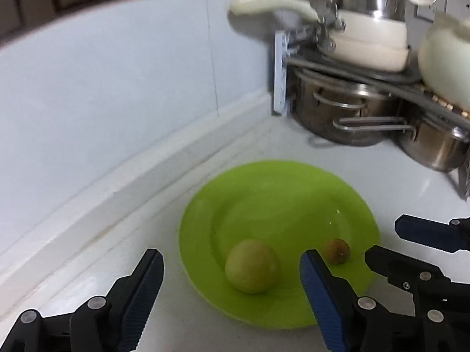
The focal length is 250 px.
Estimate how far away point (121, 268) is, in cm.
26.0
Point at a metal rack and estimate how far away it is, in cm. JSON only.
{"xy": [414, 95], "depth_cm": 27.3}
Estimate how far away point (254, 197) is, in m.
0.32
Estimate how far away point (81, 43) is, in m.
0.19
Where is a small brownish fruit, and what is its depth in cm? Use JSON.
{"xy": [336, 251], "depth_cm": 23.0}
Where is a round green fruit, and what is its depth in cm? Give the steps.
Position in the image: (251, 266)
Edge pixels: (224, 266), (279, 266)
Size in the image = 279 - 224 = 55 px
Real size ~ 4.8 cm
Depth = focal length * real size / size in the image = 250 * 4.8 / 55 = 21.8 cm
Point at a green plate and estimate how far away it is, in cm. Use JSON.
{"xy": [275, 197], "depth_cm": 31.7}
